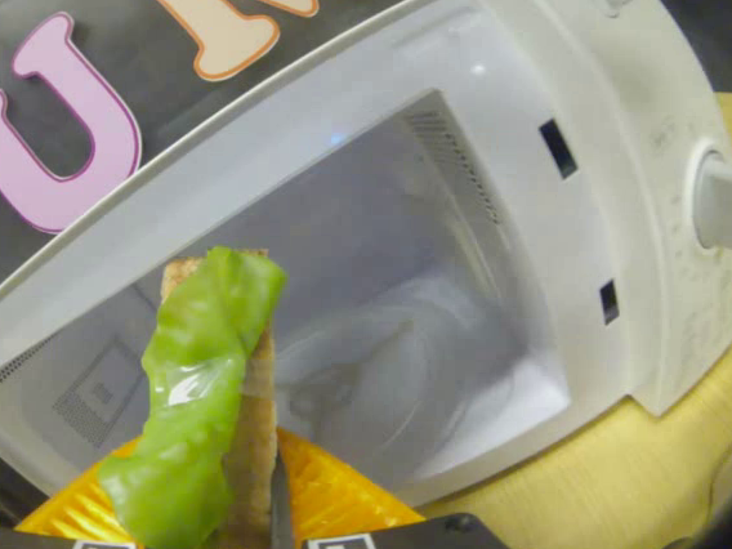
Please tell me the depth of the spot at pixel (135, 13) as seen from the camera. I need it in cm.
The spot at pixel (135, 13) sits about 35 centimetres away.
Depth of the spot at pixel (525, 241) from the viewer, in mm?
Roughly 146 millimetres.
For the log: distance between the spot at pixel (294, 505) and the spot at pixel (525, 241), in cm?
It's about 12 centimetres.
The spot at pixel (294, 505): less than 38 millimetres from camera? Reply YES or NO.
NO.
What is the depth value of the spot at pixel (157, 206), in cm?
The camera is 11 centimetres from the spot at pixel (157, 206).
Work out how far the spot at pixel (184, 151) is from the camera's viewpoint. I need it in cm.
11 centimetres from the camera.
